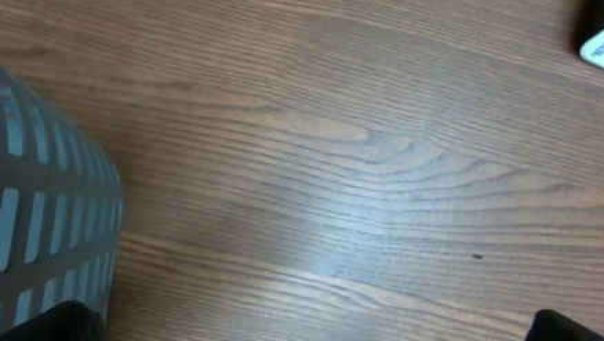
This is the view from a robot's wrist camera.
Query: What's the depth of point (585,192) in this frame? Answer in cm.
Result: Somewhere near 38.1 centimeters.
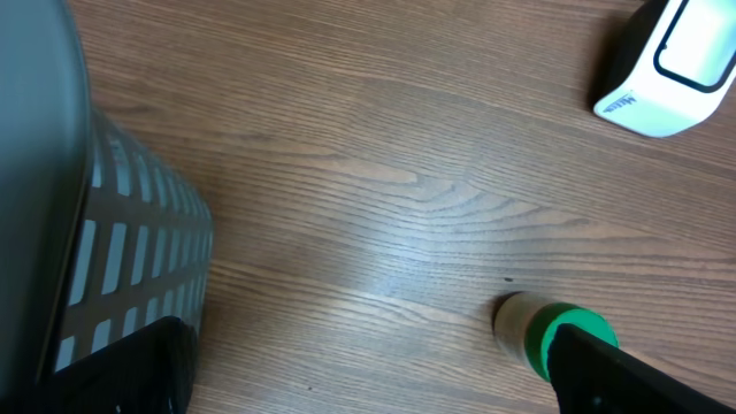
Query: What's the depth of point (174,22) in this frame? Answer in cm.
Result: Somewhere near 35.5 centimeters.
